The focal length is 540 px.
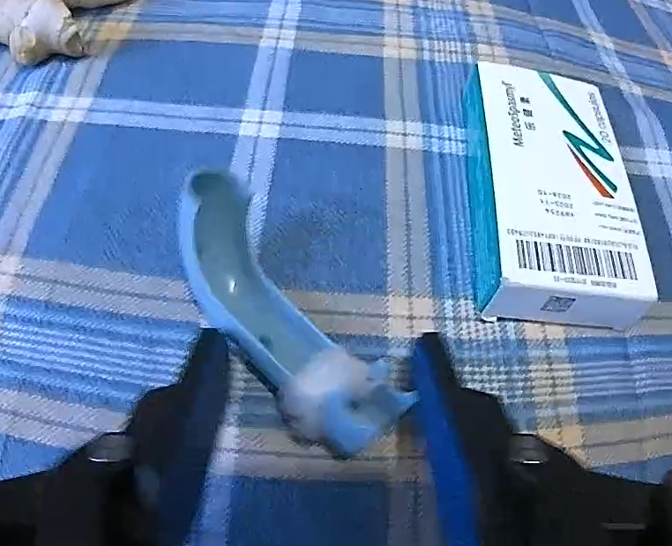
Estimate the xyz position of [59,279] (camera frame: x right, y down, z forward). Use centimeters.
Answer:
(-7.5, 0.3, 13.5)

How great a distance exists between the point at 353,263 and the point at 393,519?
0.069 metres

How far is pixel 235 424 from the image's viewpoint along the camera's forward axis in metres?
0.123

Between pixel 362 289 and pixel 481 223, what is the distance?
0.039m

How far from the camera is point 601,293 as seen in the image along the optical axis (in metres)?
0.132

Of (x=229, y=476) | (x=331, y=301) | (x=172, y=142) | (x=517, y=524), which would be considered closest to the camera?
(x=517, y=524)

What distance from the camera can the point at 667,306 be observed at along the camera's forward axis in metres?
0.154

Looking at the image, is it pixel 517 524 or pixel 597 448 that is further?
pixel 597 448

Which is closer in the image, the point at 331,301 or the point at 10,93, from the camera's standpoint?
the point at 331,301

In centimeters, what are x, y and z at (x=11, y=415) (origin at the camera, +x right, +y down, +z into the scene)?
(-7.9, 3.8, 11.5)

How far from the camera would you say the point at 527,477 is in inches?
3.10

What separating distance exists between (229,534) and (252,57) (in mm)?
159

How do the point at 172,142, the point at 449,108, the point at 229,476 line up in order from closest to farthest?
the point at 229,476, the point at 172,142, the point at 449,108

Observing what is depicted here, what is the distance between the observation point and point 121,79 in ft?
0.576

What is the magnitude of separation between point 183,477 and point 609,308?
0.382 ft

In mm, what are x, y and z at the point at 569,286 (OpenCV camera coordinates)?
(60, 5, 131)

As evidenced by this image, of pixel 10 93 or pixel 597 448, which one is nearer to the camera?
pixel 597 448

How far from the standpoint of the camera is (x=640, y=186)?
179mm

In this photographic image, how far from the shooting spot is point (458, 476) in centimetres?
8.4

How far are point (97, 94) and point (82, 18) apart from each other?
0.053m

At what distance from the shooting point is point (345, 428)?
0.116m

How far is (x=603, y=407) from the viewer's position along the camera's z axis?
0.135m

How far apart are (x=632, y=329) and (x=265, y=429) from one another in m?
0.111
